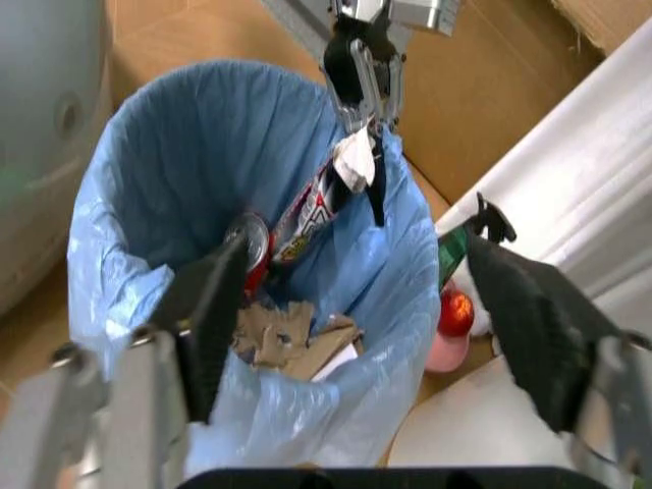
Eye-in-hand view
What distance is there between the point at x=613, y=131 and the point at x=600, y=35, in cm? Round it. 16 centimetres
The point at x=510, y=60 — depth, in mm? 683 millimetres
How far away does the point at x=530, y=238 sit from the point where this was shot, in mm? 588 millimetres
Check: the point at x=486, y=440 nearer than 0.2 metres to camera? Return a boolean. false
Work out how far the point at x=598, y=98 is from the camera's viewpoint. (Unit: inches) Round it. 20 inches
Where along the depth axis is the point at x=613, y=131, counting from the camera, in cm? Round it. 49 centimetres
